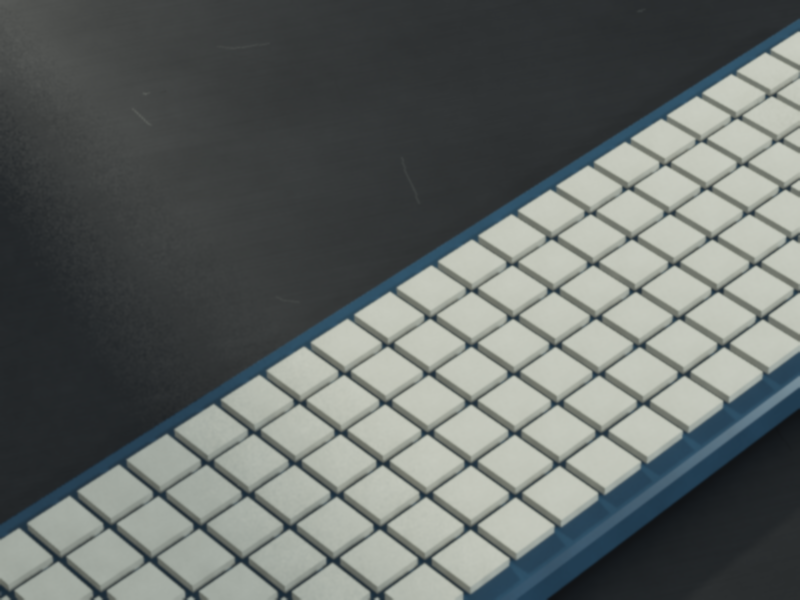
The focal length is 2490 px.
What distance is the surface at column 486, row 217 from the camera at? approx. 85.3 centimeters
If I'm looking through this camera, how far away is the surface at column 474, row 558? approx. 72.9 centimeters
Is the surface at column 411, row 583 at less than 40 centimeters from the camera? no
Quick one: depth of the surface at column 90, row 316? approx. 83.9 centimeters
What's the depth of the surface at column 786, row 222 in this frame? approx. 84.3 centimeters
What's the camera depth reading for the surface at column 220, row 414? approx. 77.8 centimeters
